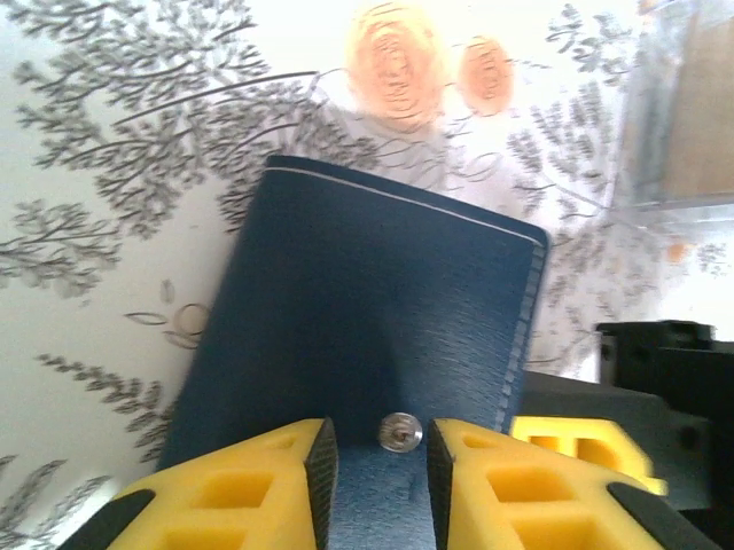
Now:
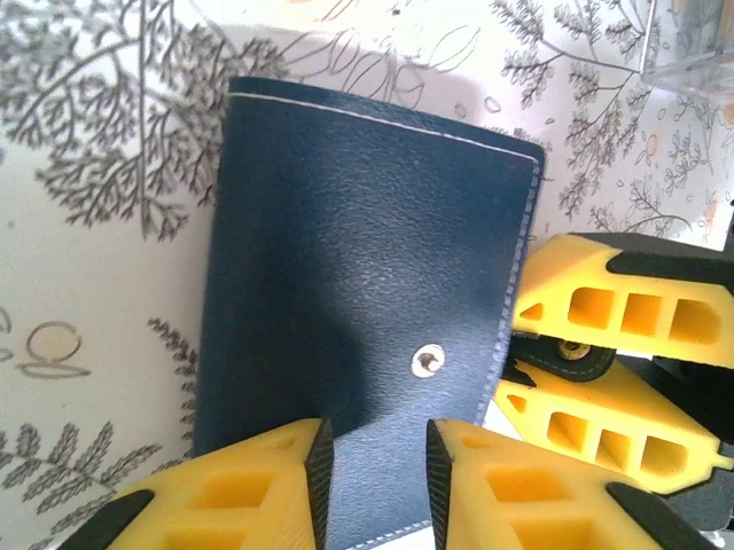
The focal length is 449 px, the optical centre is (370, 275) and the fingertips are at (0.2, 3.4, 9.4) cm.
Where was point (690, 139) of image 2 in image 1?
[643, 267]
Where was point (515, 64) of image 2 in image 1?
[521, 185]
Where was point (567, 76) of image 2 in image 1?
[556, 200]
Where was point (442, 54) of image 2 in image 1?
[474, 169]
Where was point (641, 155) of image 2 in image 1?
[606, 271]
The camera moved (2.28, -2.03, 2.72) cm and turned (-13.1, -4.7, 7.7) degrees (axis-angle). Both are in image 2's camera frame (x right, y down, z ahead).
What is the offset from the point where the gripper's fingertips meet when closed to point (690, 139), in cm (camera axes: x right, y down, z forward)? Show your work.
Same point in image 1: (643, 267)
Lens distortion: small, but the parallax is too slight for a reliable depth
Estimated depth ≈ 21.3 cm
Right of the camera ≈ 15.4 cm
Down from the camera ≈ -6.6 cm
From the fingertips = (right, down, depth) − fingertips = (15.4, -6.6, 21.3) − (0.2, 3.4, 9.4) = (15.2, -10.0, 11.9) cm
Would the fingertips close on that exact spot? no
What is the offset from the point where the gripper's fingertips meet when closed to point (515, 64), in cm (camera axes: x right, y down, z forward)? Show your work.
Same point in image 1: (521, 185)
Lens distortion: small
Corrected for the turn = (521, 185) rotated by (13.1, 4.7, -7.7) degrees = (555, 41)
Parallax in x = 555 − 515 = 40 px
Pixels from centre = 555 − 370 = 185 px
Depth = (focal length × move right − pixels from centre × move ahead) ÷ parallax = (449 × 2.28 − 185 × 2.72) ÷ 40 = (1023.72 − 503.2) ÷ 40 = 520.52 ÷ 40 = 13.0 cm
Right of the camera = (x − centre x) × depth ÷ focal length = (515 − 370) × 13.0 ÷ 449 = 4.2 cm
Down from the camera = (y − centre y) × depth ÷ focal length = (64 − 275) × 13.0 ÷ 449 = -6.1 cm
From the fingertips = (right, down, depth) − fingertips = (4.2, -6.1, 13.0) − (0.2, 3.4, 9.4) = (4.0, -9.5, 3.6) cm
Would the fingertips close on that exact spot? no
